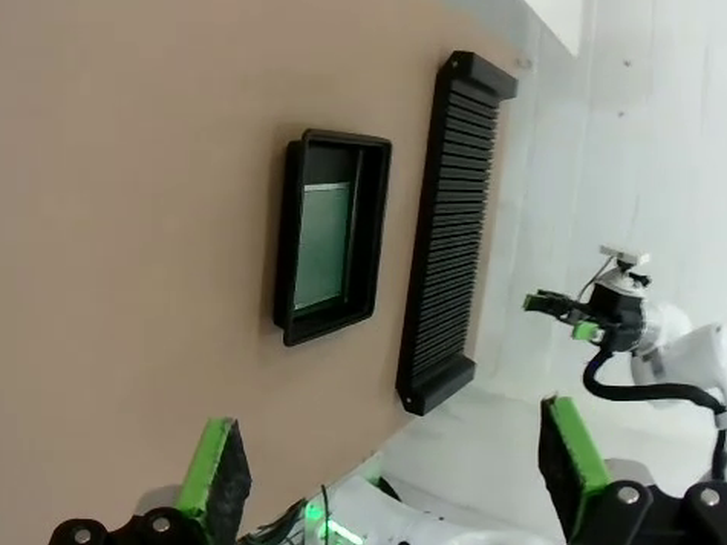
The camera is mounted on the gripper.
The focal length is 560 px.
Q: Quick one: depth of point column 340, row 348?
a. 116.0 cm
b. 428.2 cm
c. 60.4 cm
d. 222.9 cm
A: c.
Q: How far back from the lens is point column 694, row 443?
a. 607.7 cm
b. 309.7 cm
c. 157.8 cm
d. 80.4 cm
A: c.
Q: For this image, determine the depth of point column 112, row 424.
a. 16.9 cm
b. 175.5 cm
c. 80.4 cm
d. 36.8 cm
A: d.
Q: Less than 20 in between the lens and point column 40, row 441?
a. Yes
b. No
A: a.
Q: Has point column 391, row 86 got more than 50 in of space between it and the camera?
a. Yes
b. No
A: b.
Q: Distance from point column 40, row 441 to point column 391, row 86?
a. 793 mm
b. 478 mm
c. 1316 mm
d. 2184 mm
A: b.
